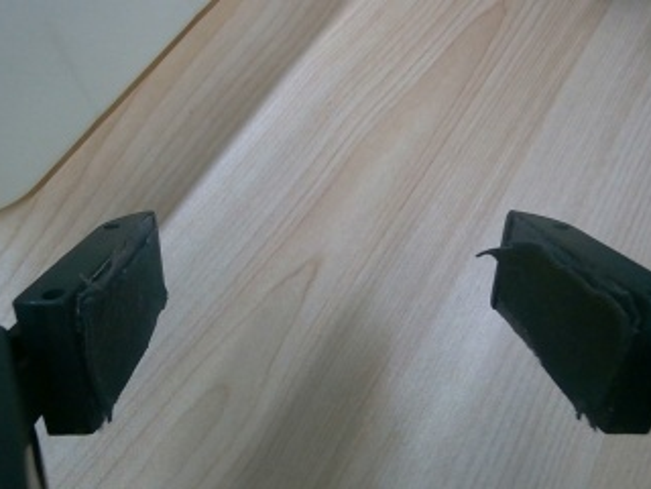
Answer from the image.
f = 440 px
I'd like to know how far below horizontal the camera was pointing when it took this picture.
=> 71 degrees
